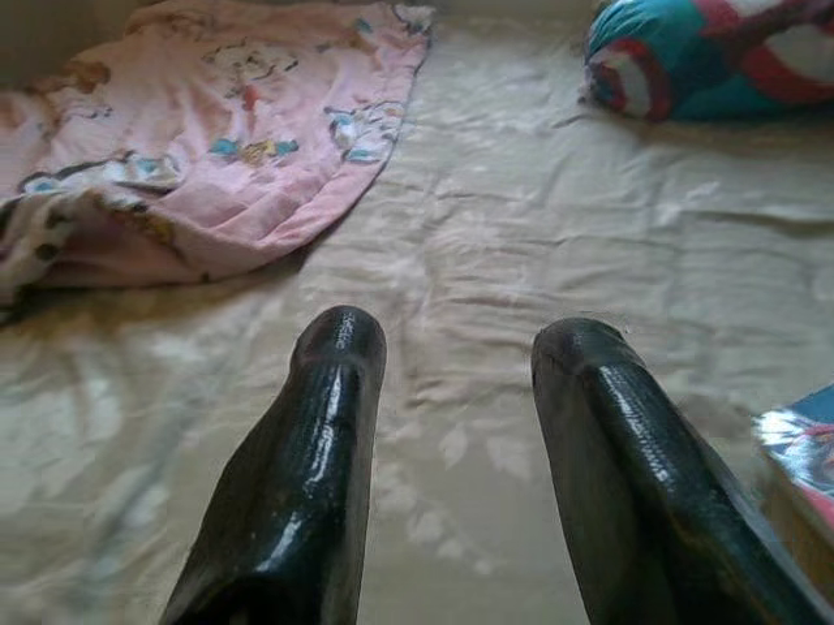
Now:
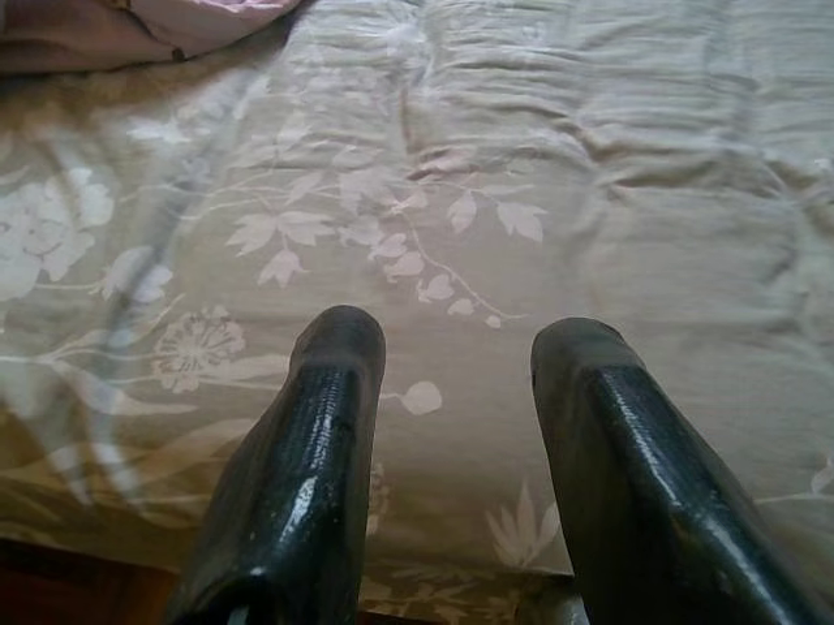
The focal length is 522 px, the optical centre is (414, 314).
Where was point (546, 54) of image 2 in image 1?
[530, 293]
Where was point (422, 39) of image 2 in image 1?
[421, 274]
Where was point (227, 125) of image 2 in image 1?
[240, 345]
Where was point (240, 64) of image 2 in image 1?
[258, 288]
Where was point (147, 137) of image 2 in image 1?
[167, 354]
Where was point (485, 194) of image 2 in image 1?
[475, 427]
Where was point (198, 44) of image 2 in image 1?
[224, 270]
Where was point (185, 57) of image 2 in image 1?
[211, 280]
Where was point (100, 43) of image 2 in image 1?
[139, 267]
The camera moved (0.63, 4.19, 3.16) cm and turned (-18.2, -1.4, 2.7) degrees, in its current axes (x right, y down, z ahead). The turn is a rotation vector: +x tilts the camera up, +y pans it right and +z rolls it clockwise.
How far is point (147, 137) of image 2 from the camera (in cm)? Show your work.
Same point in image 1: (167, 354)
Lens distortion: small
Corrected for the turn = (167, 354) rotated by (18.2, 1.4, -2.7) degrees = (175, 198)
Parallax in y = 198 - 137 = 61 px
Pixels from centre = 198 - 314 = -116 px
Depth = (focal length * move down - pixels from centre * move ahead) / parallax = (522 * 4.19 - (-116) * 3.16) / 61 = (2187.18 - (-366.56)) / 61 = 2553.74 / 61 = 41.9 cm
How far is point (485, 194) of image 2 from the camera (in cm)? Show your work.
Same point in image 1: (475, 427)
Lens distortion: small
Corrected for the turn = (475, 427) rotated by (18.2, 1.4, -2.7) degrees = (488, 256)
Parallax in y = 256 - 194 = 62 px
Pixels from centre = 256 - 314 = -58 px
Depth = (focal length * move down - pixels from centre * move ahead) / parallax = (522 * 4.19 - (-58) * 3.16) / 62 = (2187.18 - (-183.28)) / 62 = 2370.46 / 62 = 38.2 cm
